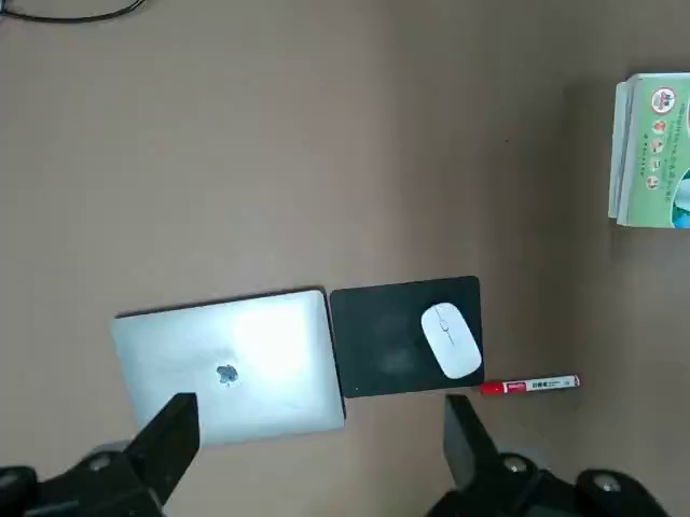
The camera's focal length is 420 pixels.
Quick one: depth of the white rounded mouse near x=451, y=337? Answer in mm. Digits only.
567
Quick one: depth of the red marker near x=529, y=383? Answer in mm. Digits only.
595
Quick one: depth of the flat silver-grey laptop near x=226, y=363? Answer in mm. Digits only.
590
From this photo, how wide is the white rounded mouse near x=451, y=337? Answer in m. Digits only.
0.059
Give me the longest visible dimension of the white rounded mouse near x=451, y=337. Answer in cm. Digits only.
11.2
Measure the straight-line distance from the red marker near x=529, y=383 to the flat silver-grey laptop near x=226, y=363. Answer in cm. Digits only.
43.2
